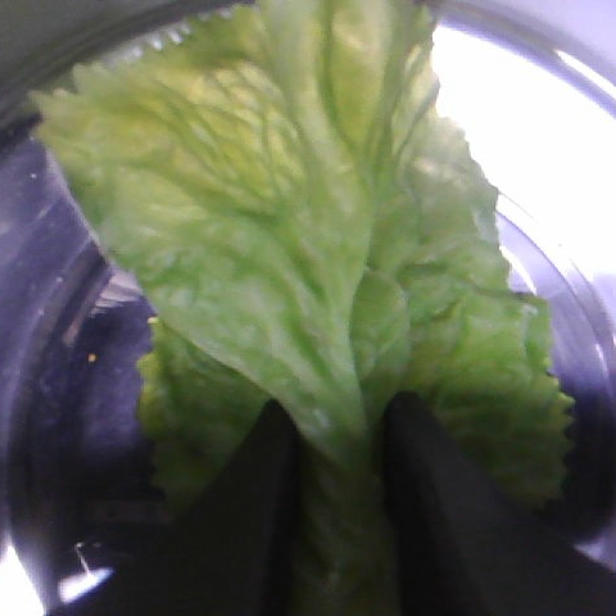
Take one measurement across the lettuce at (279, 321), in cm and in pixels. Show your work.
True span ≈ 6.8 cm
Edge pixels: (140, 369), (500, 247)
Span in pixels = √((500 - 140)² + (369 - 247)²) = 380 px
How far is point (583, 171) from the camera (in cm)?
12.7
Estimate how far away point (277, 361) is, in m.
0.100
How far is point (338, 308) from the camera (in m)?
0.101
